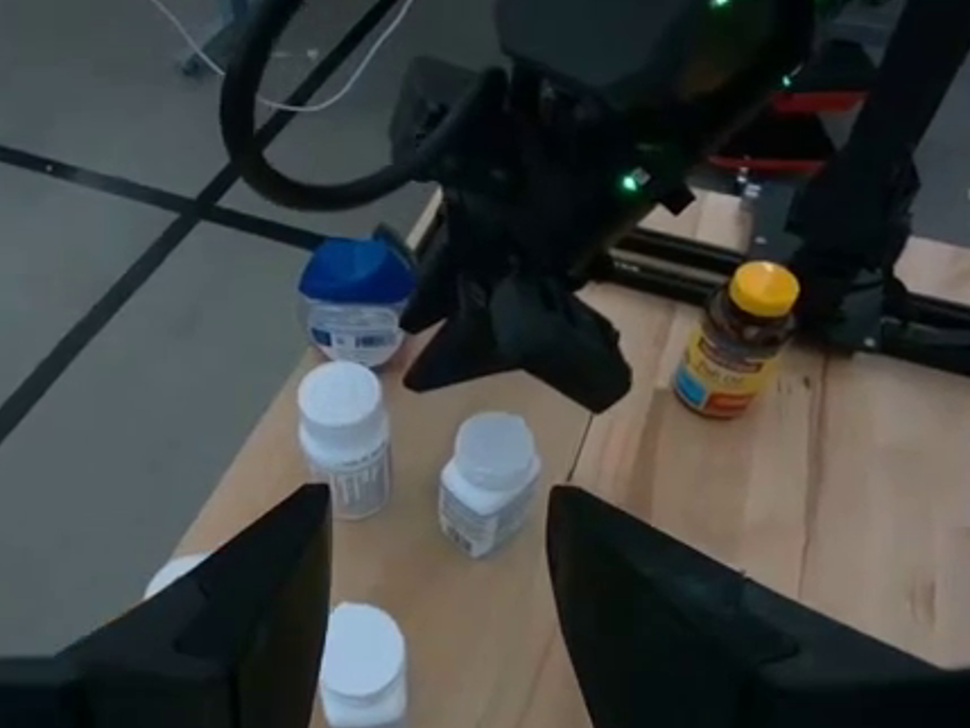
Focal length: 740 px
Scanning the camera image from right to left, does the white bottle seen at (494, 471) show up later than the gripper?
A: no B: yes
A
Which way should the gripper move sideways to bump into the white bottle seen at (494, 471), left or right, from the camera's view?
A: left B: right
B
